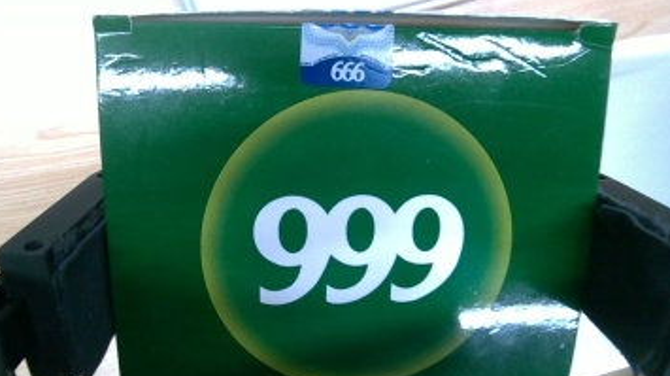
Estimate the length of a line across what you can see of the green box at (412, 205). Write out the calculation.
Real size: about 8.7 cm
Edge pixels: (108, 205), (591, 205)
Size in pixels = 591 - 108 = 483 px
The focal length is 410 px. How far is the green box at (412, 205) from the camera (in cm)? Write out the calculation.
Distance from the camera = focal length * real size / size in pixels = 410 * 8.7 / 483 = 7.4 cm
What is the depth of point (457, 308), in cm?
7.6
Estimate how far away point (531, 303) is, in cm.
7.8
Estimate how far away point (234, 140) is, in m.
0.069
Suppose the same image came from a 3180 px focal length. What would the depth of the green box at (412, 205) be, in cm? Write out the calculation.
Distance from the camera = focal length * real size / size in pixels = 3180 * 8.7 / 483 = 57.3 cm
